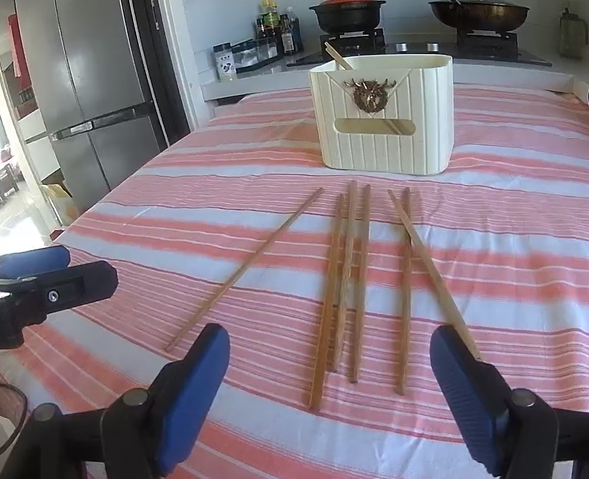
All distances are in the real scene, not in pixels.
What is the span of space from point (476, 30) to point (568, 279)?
0.899m

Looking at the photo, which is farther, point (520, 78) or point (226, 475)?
point (520, 78)

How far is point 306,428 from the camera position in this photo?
169 mm

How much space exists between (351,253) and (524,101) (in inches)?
22.03

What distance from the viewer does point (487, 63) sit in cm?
65.7

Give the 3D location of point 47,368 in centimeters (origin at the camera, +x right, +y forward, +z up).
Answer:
(-22.4, 23.1, -11.3)

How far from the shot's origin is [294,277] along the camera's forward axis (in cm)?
27.4

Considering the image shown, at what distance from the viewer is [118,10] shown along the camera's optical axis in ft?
2.626

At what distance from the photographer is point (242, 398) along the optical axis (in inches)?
7.57

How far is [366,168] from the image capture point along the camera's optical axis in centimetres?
40.0

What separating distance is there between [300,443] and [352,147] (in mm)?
326

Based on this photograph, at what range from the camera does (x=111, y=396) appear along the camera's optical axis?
204 mm

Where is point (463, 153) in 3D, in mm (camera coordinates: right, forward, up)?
(212, 387, 109)

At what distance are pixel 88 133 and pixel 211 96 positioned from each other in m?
0.642

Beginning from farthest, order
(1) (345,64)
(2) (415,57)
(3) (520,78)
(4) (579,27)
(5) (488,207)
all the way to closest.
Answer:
(4) (579,27), (3) (520,78), (1) (345,64), (2) (415,57), (5) (488,207)

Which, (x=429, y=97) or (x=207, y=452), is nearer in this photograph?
(x=207, y=452)

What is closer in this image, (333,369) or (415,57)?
(333,369)

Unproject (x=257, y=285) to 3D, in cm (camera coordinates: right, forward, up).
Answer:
(-3.0, 27.6, -3.7)

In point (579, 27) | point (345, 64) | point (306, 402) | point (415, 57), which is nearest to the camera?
point (306, 402)

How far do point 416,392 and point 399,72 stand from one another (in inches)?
11.64

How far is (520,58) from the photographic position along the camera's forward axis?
2.263 feet

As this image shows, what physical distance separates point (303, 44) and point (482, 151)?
3.771ft

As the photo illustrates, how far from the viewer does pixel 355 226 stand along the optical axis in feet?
1.031
